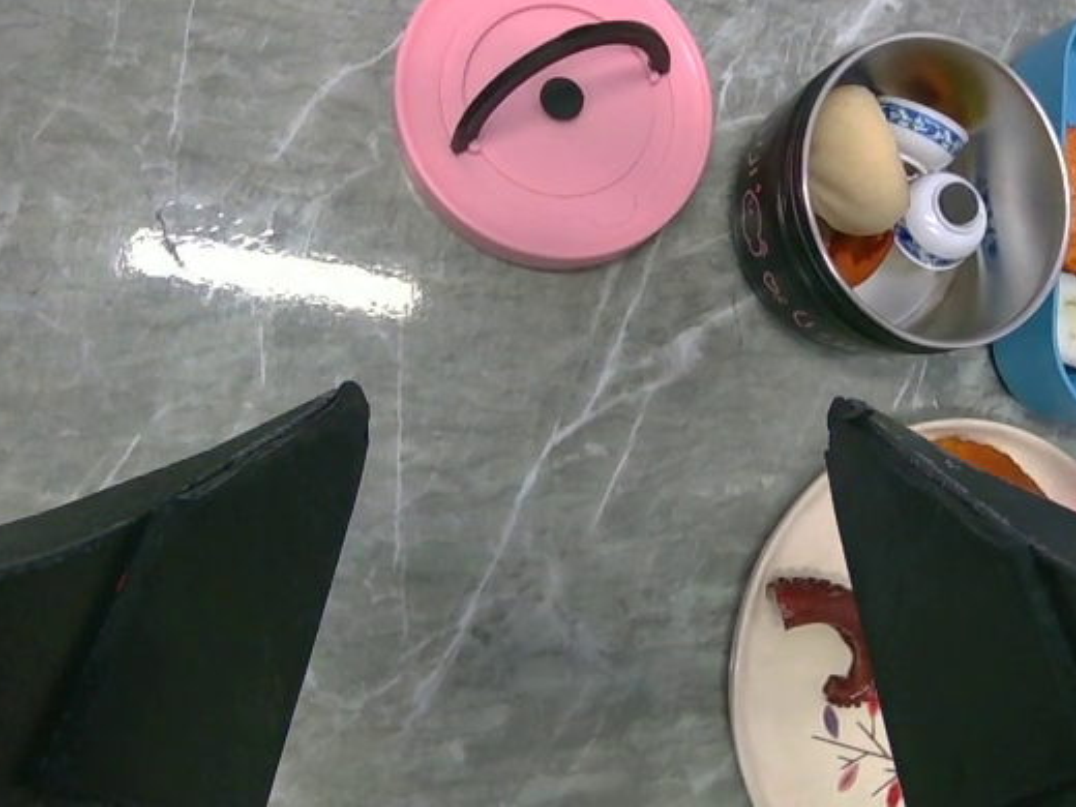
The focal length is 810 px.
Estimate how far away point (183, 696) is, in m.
0.090
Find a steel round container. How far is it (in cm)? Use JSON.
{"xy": [1008, 160], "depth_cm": 32.8}
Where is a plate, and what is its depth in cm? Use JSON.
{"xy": [810, 754], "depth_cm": 31.9}
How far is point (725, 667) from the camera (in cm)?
32.0
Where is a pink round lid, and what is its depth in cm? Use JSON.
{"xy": [553, 94], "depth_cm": 30.2}
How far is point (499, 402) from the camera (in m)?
0.305
